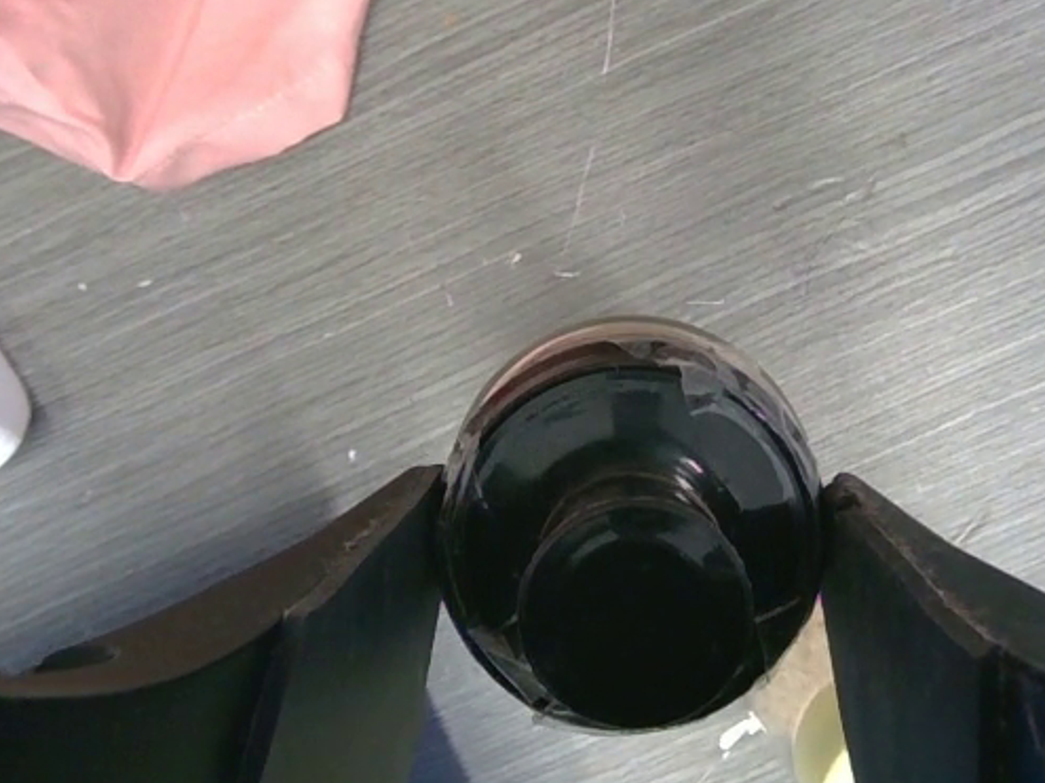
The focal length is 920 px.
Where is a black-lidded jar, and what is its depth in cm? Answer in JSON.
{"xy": [628, 545], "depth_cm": 10.5}
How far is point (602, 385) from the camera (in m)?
0.125
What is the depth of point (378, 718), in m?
0.111
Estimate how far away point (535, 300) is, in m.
0.309
